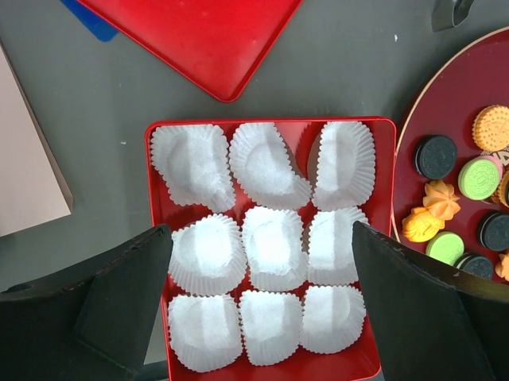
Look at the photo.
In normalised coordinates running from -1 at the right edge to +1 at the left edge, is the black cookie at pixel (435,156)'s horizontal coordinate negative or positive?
Negative

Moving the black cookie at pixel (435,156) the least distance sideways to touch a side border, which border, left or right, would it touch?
Right

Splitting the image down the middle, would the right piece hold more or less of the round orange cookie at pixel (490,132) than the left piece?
More

